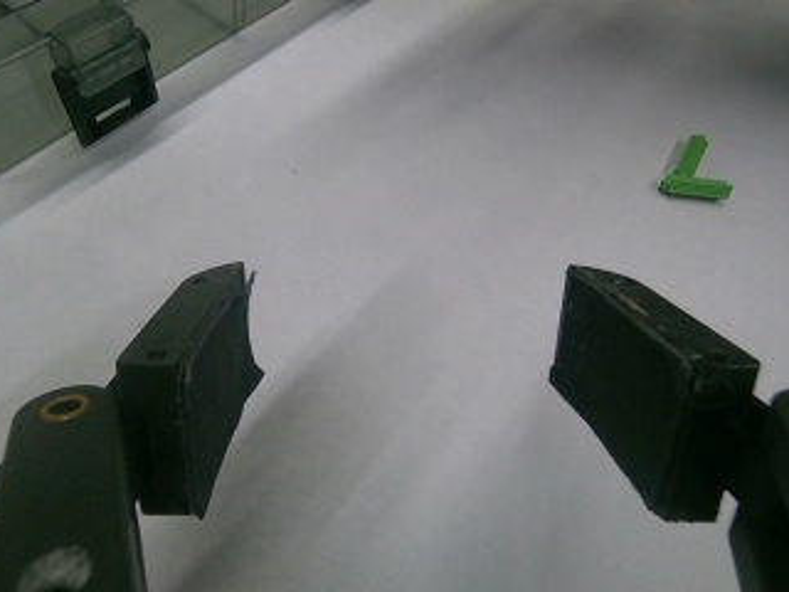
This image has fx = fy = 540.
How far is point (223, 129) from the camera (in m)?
0.170
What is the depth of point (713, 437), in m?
0.059
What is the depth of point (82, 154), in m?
0.156
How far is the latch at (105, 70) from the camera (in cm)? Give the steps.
Actual span ≈ 2.5 cm
Edges: (57, 91), (146, 54)
Apparent span = √((146 − 57)² + (91 − 54)²) = 96 px
Depth = focal length × actual span ÷ apparent span = 540 × 2.5 ÷ 96 = 14.1 cm
